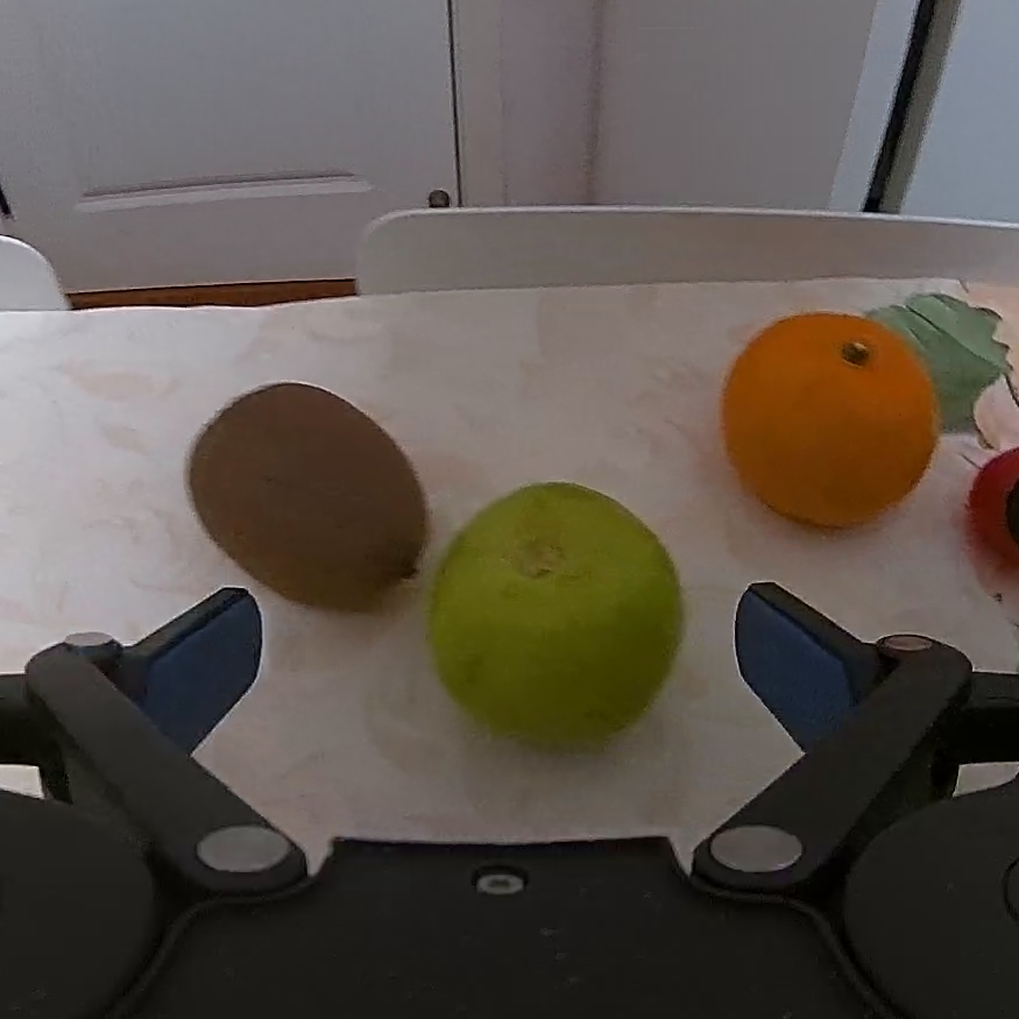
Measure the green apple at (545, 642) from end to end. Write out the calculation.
Actual size ~ 5.2 cm
Edges: (515, 736), (596, 492)
Apparent size = sqrt((596 - 515)**2 + (736 - 492)**2) = 257 px
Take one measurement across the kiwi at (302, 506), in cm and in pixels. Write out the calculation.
Actual size ~ 4.7 cm
Edges: (242, 568), (381, 428)
Apparent size = sqrt((381 - 242)**2 + (568 - 428)**2) = 197 px
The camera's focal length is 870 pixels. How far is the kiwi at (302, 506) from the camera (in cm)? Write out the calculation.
Distance from the camera = focal length * actual size / apparent size = 870 * 4.7 / 197 = 20.8 cm
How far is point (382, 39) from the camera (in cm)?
108.9
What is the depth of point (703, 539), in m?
0.22
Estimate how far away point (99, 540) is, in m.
0.22
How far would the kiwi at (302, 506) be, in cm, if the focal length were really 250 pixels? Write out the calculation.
Distance from the camera = focal length * actual size / apparent size = 250 * 4.7 / 197 = 6.0 cm
